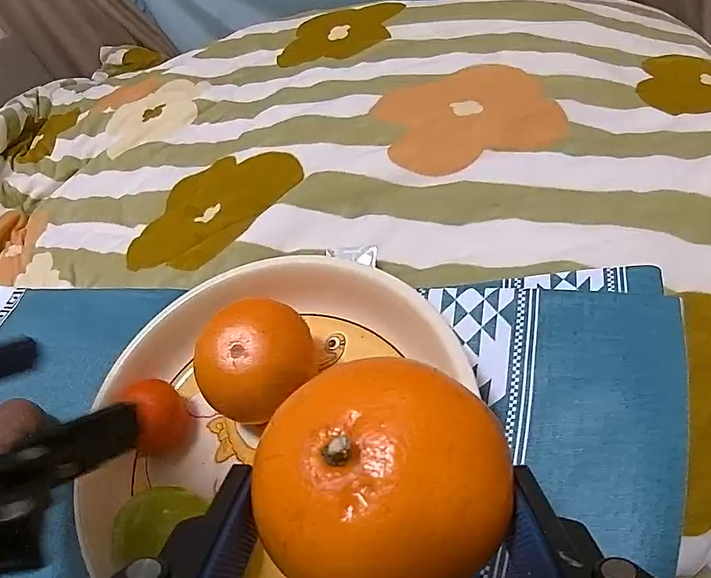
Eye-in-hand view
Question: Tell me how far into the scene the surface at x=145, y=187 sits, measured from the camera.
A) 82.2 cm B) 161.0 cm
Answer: A

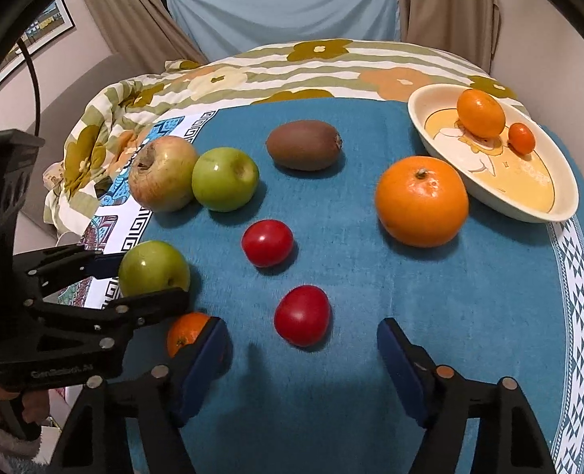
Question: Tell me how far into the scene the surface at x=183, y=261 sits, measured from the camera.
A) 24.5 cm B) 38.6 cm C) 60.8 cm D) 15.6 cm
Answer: D

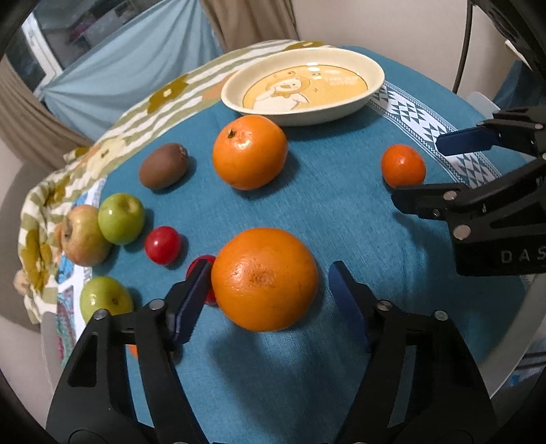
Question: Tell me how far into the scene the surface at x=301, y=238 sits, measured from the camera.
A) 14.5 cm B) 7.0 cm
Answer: A

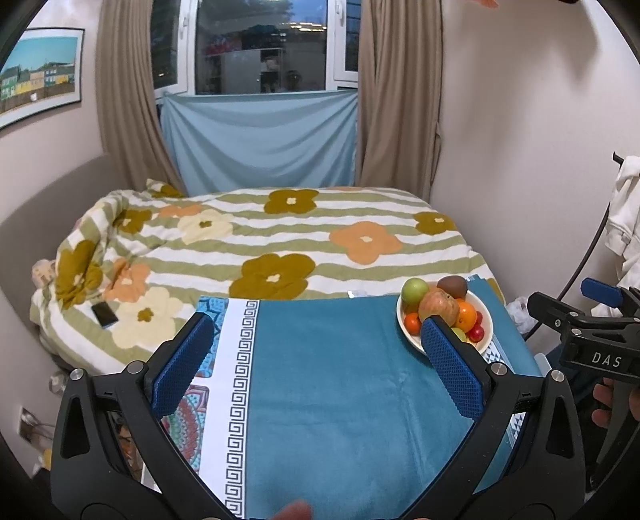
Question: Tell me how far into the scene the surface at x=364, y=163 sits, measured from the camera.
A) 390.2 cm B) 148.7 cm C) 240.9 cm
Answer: B

